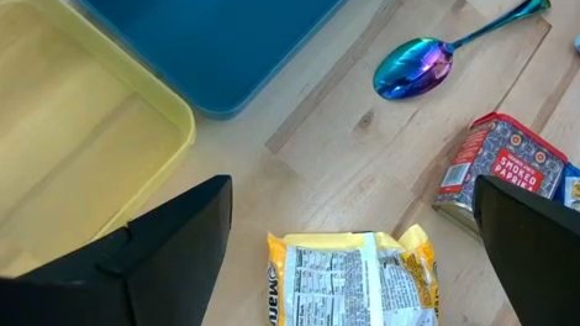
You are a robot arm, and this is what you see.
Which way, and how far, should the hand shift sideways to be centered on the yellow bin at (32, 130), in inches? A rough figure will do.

Roughly 8 in to the left for the yellow bin at (32, 130).

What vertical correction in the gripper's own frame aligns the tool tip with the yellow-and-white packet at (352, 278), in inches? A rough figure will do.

In the end effector's frame, the vertical correction needed to align with the yellow-and-white packet at (352, 278) is 5 in down.

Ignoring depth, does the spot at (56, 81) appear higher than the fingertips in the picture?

Yes.

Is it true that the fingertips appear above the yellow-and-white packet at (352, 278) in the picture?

Yes.

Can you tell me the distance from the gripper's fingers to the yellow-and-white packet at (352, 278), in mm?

roughly 164 mm

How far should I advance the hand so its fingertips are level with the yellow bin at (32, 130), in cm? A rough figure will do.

Around 15 cm to go.

